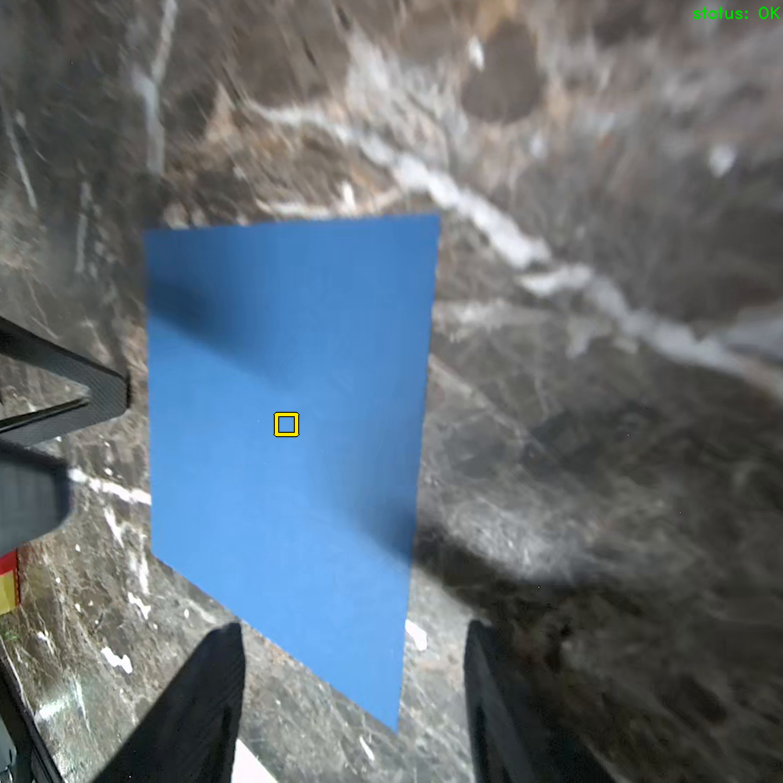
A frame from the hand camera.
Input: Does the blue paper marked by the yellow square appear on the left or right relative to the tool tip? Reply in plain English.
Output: The blue paper marked by the yellow square? left.
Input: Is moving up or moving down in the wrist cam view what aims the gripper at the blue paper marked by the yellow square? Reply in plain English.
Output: Camera frame says up.
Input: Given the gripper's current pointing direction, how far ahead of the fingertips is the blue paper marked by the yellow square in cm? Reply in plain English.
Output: 5.1 centimetres from the fingertips.
